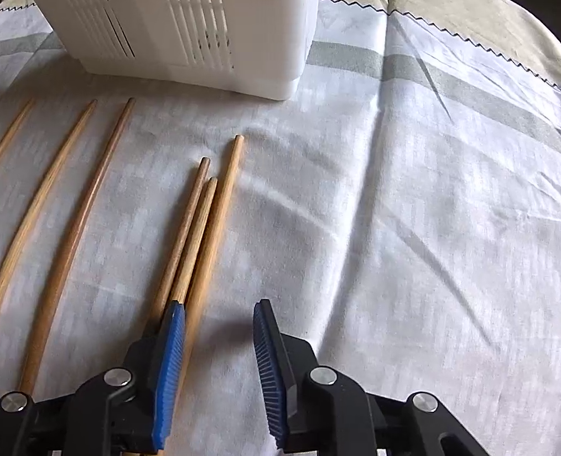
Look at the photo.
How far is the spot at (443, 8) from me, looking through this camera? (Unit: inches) 8.0 inches
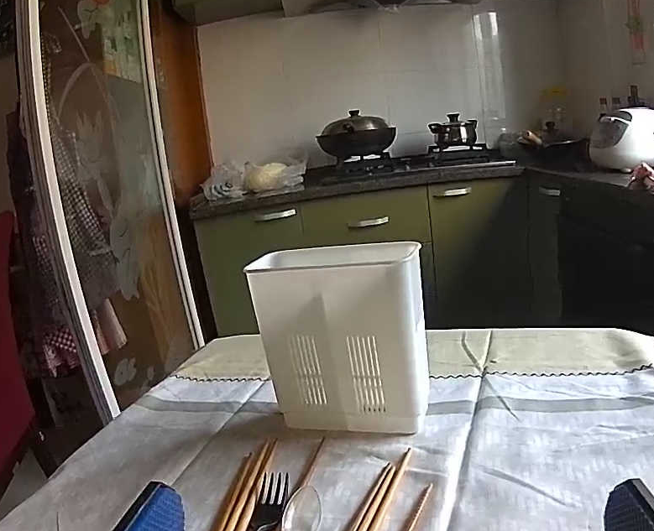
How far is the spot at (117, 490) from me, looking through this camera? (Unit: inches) 16.1 inches
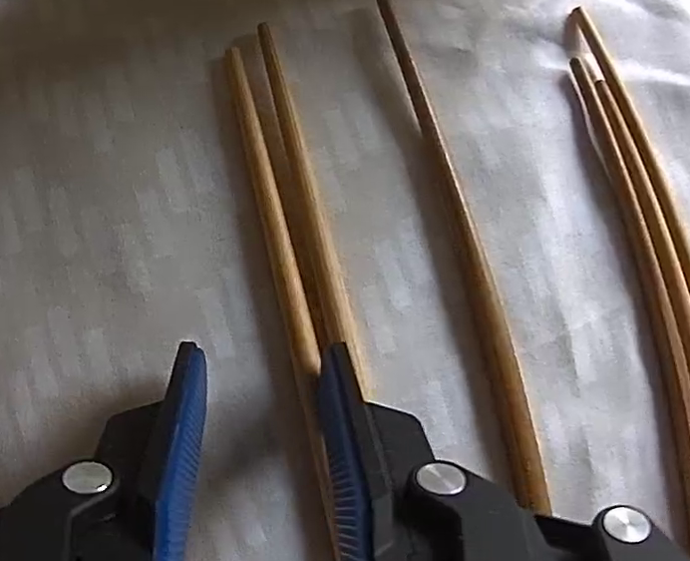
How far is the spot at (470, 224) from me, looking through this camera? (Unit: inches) 5.7 inches
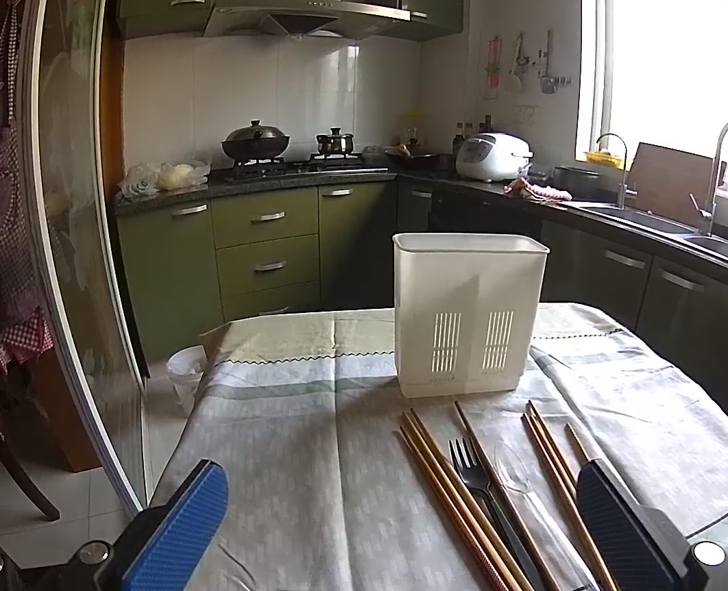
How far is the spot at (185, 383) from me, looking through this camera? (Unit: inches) 56.3 inches
